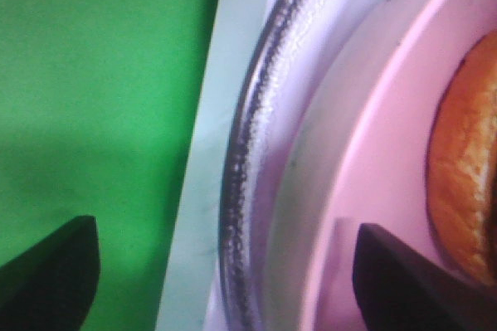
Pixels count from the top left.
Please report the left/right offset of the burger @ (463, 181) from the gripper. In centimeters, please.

7.7 cm to the right, approximately.

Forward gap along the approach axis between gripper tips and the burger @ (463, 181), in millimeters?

About 23 mm, forward only.

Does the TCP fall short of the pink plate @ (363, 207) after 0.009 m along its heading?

Yes.

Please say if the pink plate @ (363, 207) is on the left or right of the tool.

Right.

